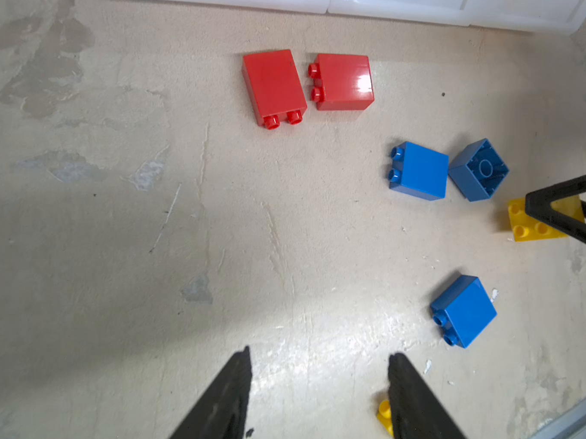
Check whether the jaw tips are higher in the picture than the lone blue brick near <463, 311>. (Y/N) N
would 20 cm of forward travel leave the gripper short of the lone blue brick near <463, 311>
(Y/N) N
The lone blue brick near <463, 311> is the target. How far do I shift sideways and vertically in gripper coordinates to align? 4 in right and 3 in down
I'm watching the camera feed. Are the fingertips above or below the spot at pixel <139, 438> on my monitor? above
